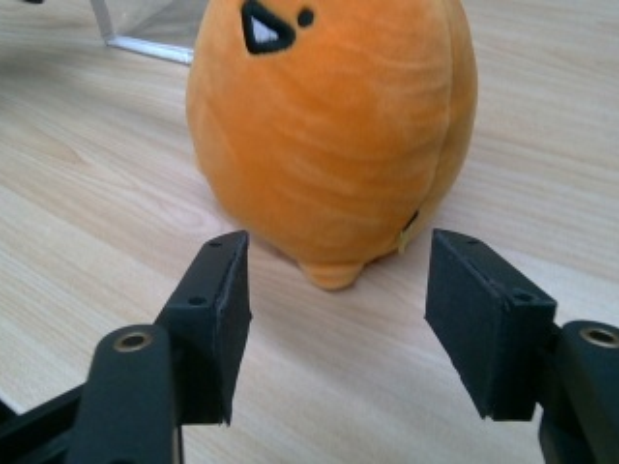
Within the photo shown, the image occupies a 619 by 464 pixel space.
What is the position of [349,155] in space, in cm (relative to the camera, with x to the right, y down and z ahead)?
(1.3, -2.6, 14.2)

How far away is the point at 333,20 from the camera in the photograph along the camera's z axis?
127 mm

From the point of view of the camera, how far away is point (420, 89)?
134 millimetres

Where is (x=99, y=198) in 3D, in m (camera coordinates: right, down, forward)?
(-0.124, -0.020, 0.245)

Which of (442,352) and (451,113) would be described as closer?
(451,113)

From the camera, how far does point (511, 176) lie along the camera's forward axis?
0.233 metres

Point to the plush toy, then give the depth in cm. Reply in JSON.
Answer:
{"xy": [333, 124], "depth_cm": 13.8}

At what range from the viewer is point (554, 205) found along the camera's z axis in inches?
8.61

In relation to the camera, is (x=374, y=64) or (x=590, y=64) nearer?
(x=374, y=64)

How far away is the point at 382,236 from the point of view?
0.543 feet

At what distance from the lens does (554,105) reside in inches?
10.49

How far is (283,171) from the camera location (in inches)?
5.97

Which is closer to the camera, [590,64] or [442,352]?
[442,352]

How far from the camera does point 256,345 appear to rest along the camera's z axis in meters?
0.184

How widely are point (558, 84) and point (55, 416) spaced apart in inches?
12.72

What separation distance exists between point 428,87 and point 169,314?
10.7 cm

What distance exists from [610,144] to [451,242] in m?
0.212

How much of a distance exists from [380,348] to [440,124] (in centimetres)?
9.5
